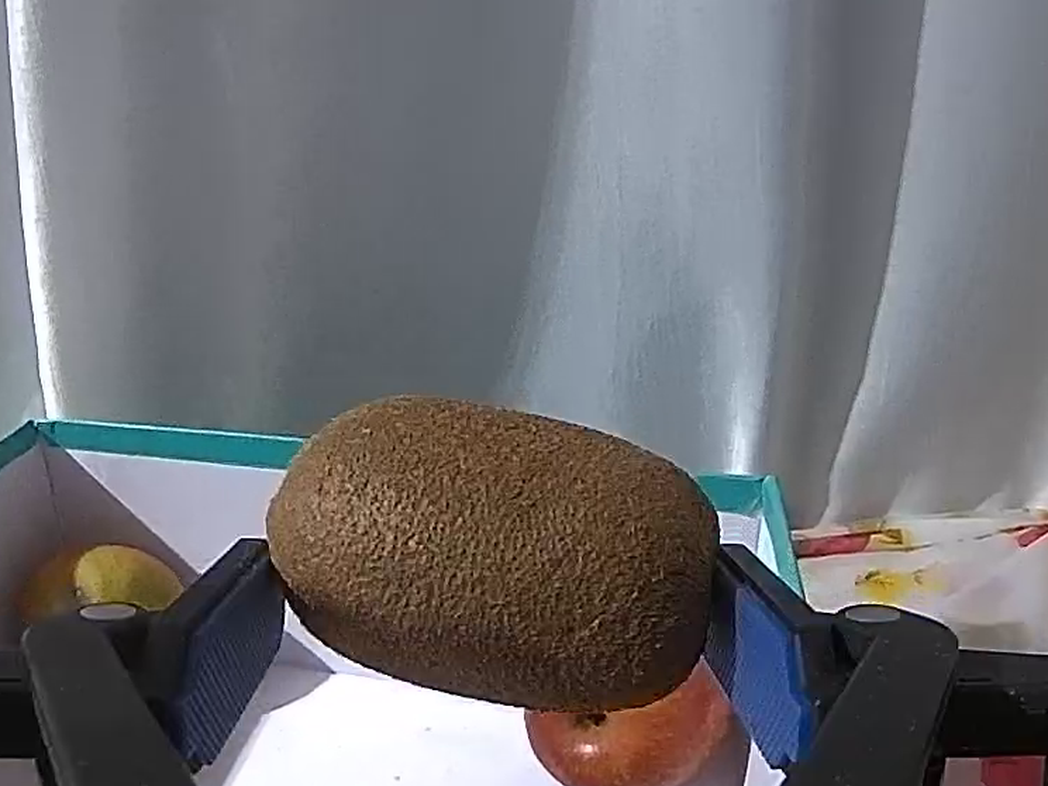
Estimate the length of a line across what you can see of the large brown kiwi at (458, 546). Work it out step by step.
Physical span ~ 5.5 cm
Edges: (269, 509), (708, 597)
Apparent span = sqrt((708 - 269)**2 + (597 - 509)**2) = 448 px
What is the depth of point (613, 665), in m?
0.115
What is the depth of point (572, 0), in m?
0.373
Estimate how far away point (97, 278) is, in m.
0.390
